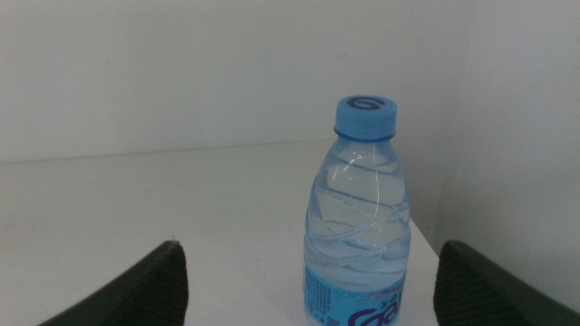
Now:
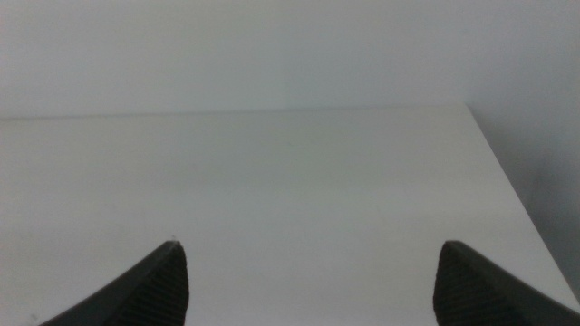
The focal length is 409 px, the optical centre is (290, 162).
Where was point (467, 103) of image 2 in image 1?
hidden
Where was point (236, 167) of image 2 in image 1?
[71, 222]
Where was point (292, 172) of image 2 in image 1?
[149, 223]
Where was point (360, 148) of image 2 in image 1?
[239, 188]
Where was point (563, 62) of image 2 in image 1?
[446, 90]
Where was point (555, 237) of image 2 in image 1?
hidden
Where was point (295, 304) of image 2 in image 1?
out of view
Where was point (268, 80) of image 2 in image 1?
[126, 114]
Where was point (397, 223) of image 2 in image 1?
[281, 275]
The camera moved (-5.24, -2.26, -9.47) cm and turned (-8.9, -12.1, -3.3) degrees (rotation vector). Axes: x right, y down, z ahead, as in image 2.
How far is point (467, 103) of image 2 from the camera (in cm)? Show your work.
In image 1: hidden, so can't triangulate
Estimated depth ≈ 61.4 cm
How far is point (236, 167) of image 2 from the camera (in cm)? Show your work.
In image 1: (71, 222)
Lens distortion: small
Without the rotation = (71, 222) rotated by (8.9, 12.1, 3.3) degrees = (173, 146)
Shift in x = 173 - 236 = -63 px
Pixels from centre = 173 - 290 = -117 px
Depth = (focal length * move right - pixels from centre * move ahead) / shift = (409 * (-5.24) - (-117) * (-9.47)) / (-63) = (-2143.16 - 1107.99) / (-63) = -3251.15 / (-63) = 51.6 cm
